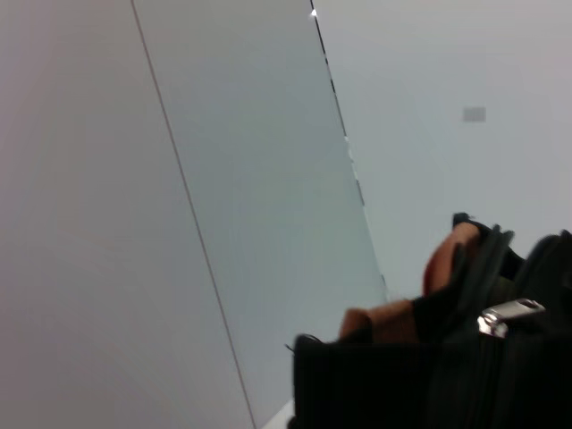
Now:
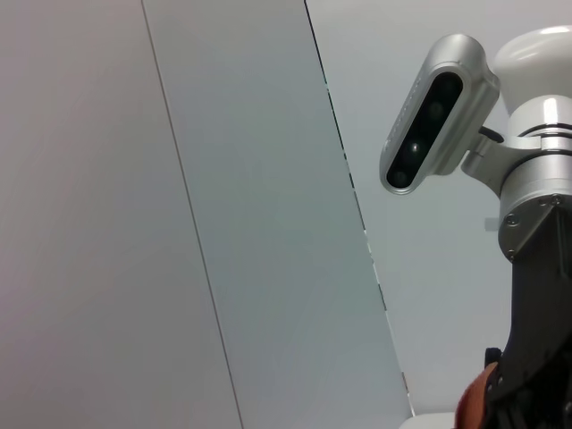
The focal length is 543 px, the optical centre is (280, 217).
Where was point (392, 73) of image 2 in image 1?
out of view
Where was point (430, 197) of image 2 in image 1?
[410, 88]
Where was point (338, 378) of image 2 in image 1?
[315, 268]
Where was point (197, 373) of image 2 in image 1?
[174, 259]
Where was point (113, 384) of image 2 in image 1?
[87, 267]
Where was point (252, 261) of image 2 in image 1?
[227, 153]
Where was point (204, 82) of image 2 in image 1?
out of view
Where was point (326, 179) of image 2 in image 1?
[304, 71]
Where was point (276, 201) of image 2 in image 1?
[251, 92]
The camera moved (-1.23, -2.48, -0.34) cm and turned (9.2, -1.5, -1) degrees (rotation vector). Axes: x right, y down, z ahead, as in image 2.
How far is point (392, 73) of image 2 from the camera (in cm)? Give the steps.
Match in image 1: out of view, so can't triangulate
Estimated depth ~ 84.6 cm
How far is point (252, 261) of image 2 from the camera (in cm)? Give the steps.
Match in image 1: (227, 153)
Lens distortion: small
With the camera's turn undone = (227, 153) rotated by (-9.2, 1.5, 1) degrees = (242, 240)
Shift in y = 240 - 261 = -21 px
Pixels from centre = 240 - 217 = 23 px
Depth = (focal length * move down - pixels from centre * move ahead) / shift = (543 * (-2.48) - 23 * (-0.34)) / (-21) = (-1346.64 - (-7.82)) / (-21) = -1338.82 / (-21) = 63.8 cm
